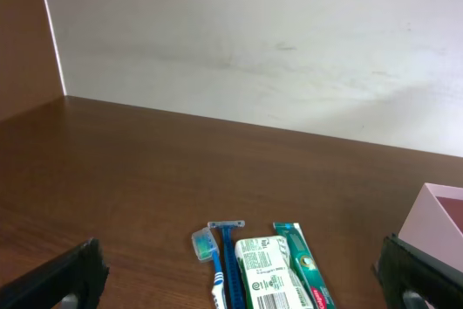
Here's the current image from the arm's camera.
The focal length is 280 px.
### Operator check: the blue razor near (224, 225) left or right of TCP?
Should be left.

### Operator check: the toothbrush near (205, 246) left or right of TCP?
Should be left.

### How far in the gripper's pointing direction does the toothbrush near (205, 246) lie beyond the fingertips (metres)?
Approximately 0.164 metres.

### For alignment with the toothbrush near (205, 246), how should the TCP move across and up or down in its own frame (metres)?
The gripper should go 0.041 metres left and 0.158 metres down.

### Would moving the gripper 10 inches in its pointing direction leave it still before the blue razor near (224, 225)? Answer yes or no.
No

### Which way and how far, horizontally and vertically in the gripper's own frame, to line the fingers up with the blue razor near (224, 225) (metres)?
To line the gripper up with the blue razor near (224, 225) in its own frame, it should move 0.022 metres left and 0.159 metres down.

